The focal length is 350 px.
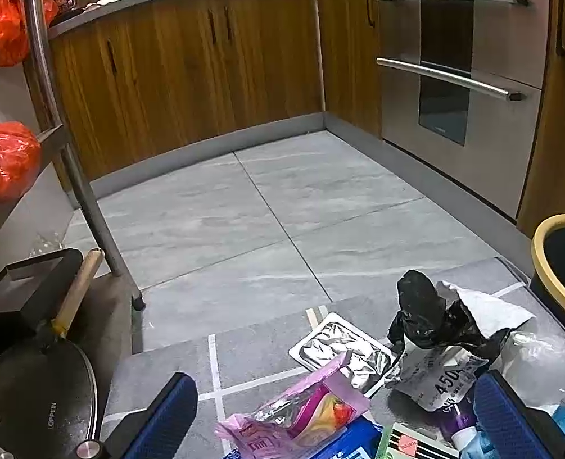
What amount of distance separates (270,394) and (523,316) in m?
0.242

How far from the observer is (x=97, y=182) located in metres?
1.375

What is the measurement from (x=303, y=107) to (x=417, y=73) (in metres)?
0.790

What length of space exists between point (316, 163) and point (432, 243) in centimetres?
61.6

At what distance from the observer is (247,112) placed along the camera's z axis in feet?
4.790

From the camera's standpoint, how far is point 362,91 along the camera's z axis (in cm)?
118.0

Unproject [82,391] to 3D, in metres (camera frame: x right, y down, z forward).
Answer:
(-0.254, 0.182, 0.339)

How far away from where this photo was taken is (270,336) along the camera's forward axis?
0.368m

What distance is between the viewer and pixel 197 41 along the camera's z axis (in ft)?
4.023

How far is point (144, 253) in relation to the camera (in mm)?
987

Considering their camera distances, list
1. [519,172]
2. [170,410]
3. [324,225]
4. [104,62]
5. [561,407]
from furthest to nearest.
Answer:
[104,62], [324,225], [519,172], [561,407], [170,410]

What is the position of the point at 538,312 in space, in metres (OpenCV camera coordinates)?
(0.300, 0.089, 0.317)

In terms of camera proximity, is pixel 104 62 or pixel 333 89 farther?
pixel 333 89

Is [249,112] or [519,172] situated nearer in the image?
[519,172]

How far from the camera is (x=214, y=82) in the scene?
4.402 ft

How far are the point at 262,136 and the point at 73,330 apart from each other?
1.178 metres

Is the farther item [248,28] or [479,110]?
[248,28]

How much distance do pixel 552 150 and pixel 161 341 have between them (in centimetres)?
89.8

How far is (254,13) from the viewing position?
1228 mm

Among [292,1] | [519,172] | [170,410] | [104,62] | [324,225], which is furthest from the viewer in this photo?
[292,1]

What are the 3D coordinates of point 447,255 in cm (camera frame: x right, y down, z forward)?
(40.1, 5.7, 77.5)

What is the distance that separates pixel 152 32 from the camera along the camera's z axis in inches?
44.96

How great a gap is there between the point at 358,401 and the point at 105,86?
4.681ft
